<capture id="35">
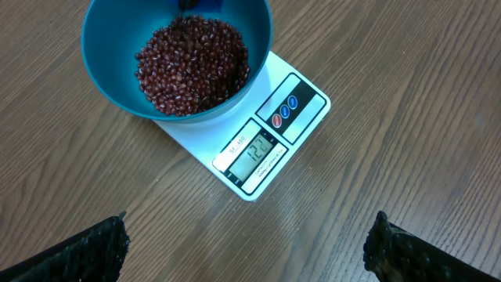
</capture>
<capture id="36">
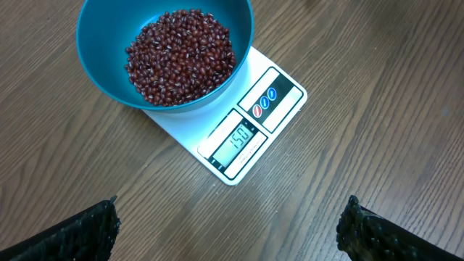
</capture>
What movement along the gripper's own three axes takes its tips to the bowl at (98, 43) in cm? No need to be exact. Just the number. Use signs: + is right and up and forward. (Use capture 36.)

[-14, 5, 19]

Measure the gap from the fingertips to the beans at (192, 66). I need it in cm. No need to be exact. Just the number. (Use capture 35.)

21

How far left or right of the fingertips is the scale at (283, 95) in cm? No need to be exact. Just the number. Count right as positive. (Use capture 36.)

6

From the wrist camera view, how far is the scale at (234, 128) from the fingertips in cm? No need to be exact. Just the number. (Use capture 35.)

19

